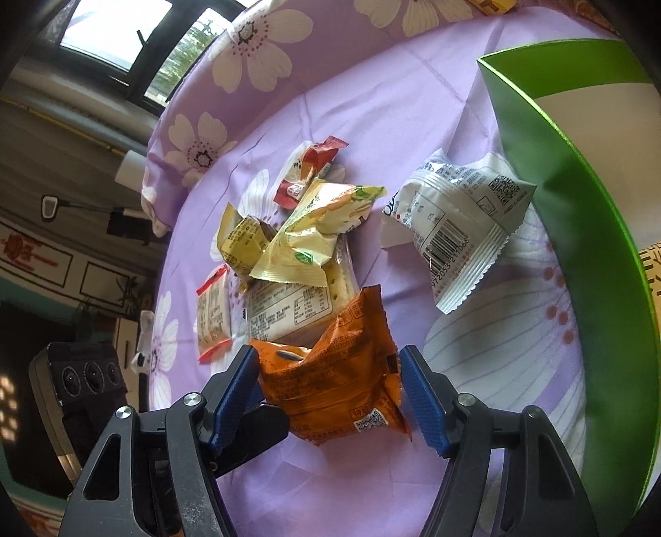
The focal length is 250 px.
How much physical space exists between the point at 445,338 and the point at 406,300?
0.032m

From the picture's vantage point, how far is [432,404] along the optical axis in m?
0.074

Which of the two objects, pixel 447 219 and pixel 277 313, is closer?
pixel 447 219

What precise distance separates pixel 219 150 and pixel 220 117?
88mm

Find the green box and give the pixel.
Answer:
[578,231]

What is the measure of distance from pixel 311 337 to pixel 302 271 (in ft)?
0.143

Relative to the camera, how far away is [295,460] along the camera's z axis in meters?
0.146

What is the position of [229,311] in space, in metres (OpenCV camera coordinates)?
(-0.105, 0.031, 0.256)

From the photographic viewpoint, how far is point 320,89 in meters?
0.293

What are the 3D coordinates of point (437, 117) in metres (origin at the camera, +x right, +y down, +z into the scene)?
(0.085, -0.129, 0.155)

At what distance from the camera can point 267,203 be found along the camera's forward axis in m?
0.267

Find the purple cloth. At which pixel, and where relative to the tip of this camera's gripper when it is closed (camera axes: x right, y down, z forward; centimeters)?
(412, 124), offset (6.8, -16.6, 4.2)

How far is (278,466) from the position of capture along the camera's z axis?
152 mm

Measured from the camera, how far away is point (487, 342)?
104 mm

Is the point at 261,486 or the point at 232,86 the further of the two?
the point at 232,86

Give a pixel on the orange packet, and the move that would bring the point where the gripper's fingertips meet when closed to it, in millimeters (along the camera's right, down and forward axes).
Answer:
(334, 384), offset (1, 7, -26)

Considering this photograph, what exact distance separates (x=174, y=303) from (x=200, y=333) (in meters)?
0.149

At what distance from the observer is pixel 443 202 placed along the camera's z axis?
9.4cm

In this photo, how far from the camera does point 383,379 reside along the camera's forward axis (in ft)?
0.365

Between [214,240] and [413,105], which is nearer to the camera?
[413,105]
